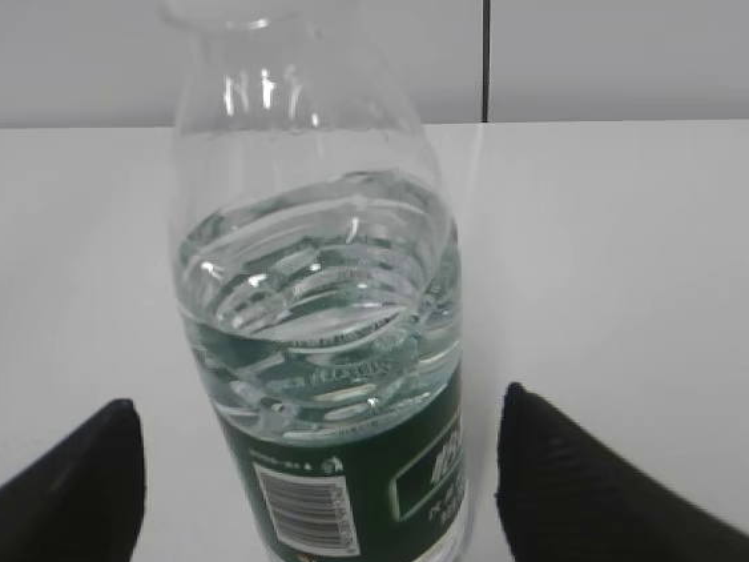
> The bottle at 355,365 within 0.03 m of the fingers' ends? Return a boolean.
True
